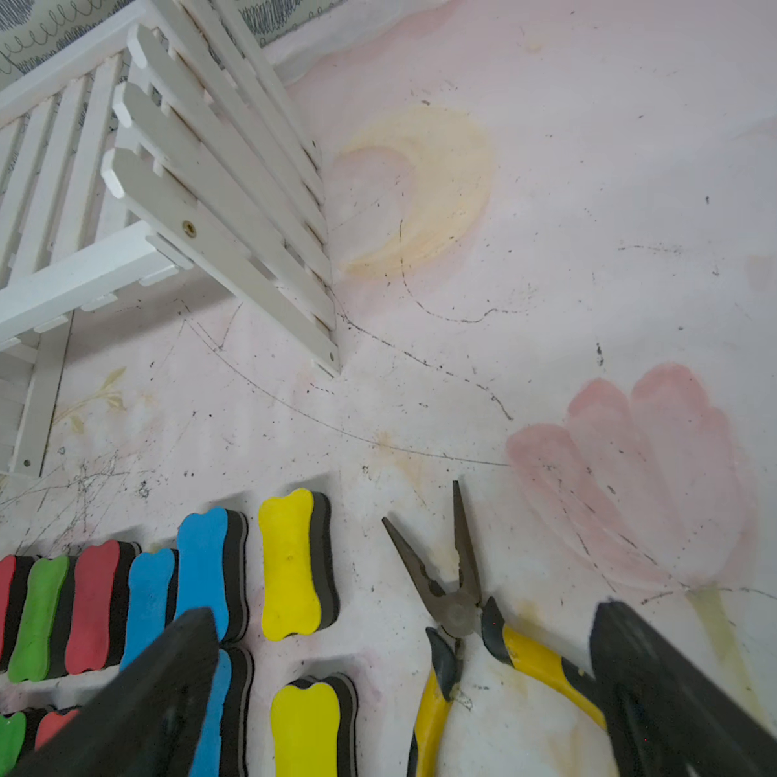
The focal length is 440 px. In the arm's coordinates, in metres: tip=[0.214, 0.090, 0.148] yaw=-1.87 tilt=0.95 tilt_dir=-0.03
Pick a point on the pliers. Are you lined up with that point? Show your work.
Pliers: pixel (459, 608)
Going straight down, the gripper lands at: (495, 612)
Error right in the picture ≈ -0.017 m
Error up in the picture ≈ 0.001 m
Picture right, in the arm's axes = (cos(yaw), sin(yaw)) = (cos(-1.87), sin(-1.87)) = (-0.295, -0.956)
Picture up, in the arm's axes = (-sin(yaw), cos(yaw)) = (0.956, -0.295)
Move = error right × picture right + error up × picture up = -0.017 × (-0.295, -0.956) + 0.001 × (0.956, -0.295) = (0.006, 0.016) m
Goal = tip + move = (0.214, 0.090) + (0.006, 0.016) = (0.220, 0.106) m
Length of the move = √(0.006² + 0.016²) = 0.017 m
Lined up (within 0.02 m)? 0.017 < 0.02, so yes
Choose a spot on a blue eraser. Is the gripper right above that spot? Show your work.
Blue eraser: pixel (213, 532)
Going straight down, the gripper lands at: (495, 612)
Error right in the picture ≈ -0.167 m
Error up in the picture ≈ 0.039 m
Picture right, in the arm's axes = (cos(yaw), sin(yaw)) = (cos(-1.87), sin(-1.87)) = (-0.295, -0.956)
Picture up, in the arm's axes = (-sin(yaw), cos(yaw)) = (0.956, -0.295)
Move = error right × picture right + error up × picture up = -0.167 × (-0.295, -0.956) + 0.039 × (0.956, -0.295) = (0.087, 0.148) m
Goal = tip + move = (0.214, 0.090) + (0.087, 0.148) = (0.301, 0.238) m
Length of the move = √(0.087² + 0.148²) = 0.172 m
Lined up (within 0.02 m)? 0.172 ≥ 0.02, so no
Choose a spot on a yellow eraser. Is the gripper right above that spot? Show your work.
Yellow eraser: pixel (299, 603)
Going straight down, the gripper lands at: (495, 612)
Error right in the picture ≈ -0.100 m
Error up in the picture ≈ 0.003 m
Picture right, in the arm's axes = (cos(yaw), sin(yaw)) = (cos(-1.87), sin(-1.87)) = (-0.295, -0.956)
Picture up, in the arm's axes = (-sin(yaw), cos(yaw)) = (0.956, -0.295)
Move = error right × picture right + error up × picture up = -0.100 × (-0.295, -0.956) + 0.003 × (0.956, -0.295) = (0.032, 0.095) m
Goal = tip + move = (0.214, 0.090) + (0.032, 0.095) = (0.246, 0.185) m
Length of the move = √(0.032² + 0.095²) = 0.100 m
Lined up (within 0.02 m)? 0.100 ≥ 0.02, so no
